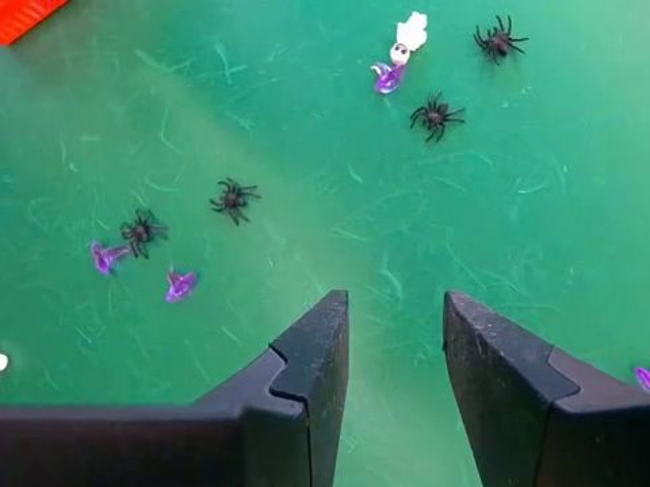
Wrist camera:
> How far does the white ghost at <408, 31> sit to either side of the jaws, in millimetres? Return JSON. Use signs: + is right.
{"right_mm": 18}
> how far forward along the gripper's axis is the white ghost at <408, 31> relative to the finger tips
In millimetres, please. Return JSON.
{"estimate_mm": 222}
